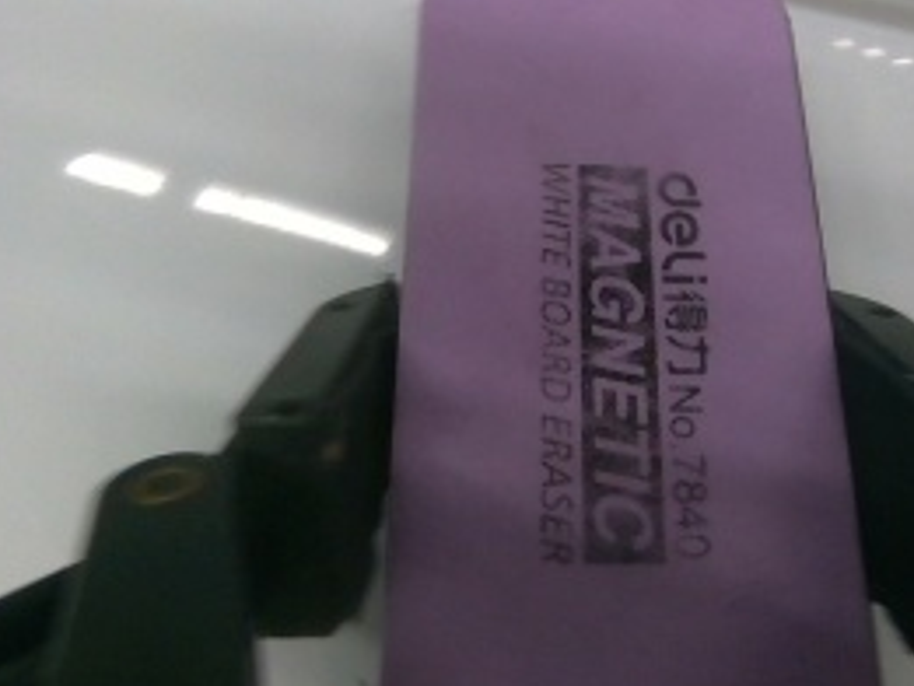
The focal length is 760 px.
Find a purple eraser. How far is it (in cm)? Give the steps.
Location: (625, 582)
Opposite edges: (400, 343), (831, 343)
Apparent span = 831 - 400 = 431 px
Real span: about 4.5 cm
Depth = focal length * real span / apparent span = 760 * 4.5 / 431 = 7.9 cm
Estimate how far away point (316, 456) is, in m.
0.065
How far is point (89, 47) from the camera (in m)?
0.131
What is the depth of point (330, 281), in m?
0.120
